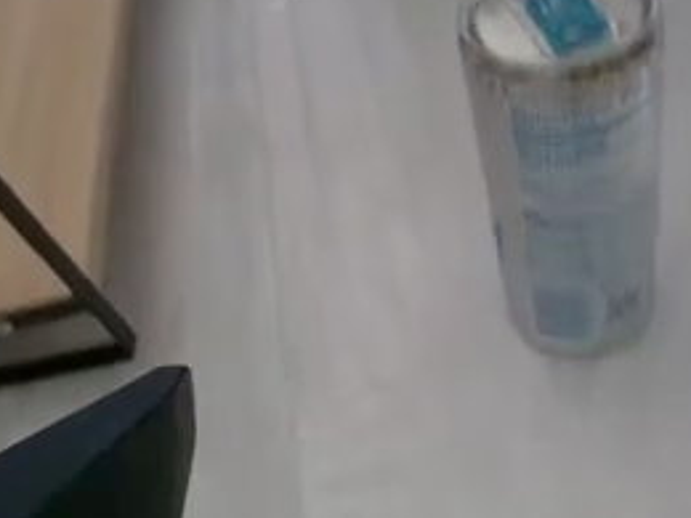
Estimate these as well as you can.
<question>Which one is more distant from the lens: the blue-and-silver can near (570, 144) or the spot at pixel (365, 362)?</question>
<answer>spot at pixel (365, 362)</answer>
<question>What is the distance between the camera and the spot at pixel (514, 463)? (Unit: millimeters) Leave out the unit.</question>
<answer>295</answer>
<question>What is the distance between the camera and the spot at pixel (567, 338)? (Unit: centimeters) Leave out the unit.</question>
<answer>29.4</answer>
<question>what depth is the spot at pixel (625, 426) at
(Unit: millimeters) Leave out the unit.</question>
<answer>292</answer>
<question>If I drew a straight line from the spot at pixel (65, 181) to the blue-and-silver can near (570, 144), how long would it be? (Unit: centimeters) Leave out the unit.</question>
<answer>21.7</answer>
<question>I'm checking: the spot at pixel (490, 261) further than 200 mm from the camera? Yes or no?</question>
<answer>yes</answer>
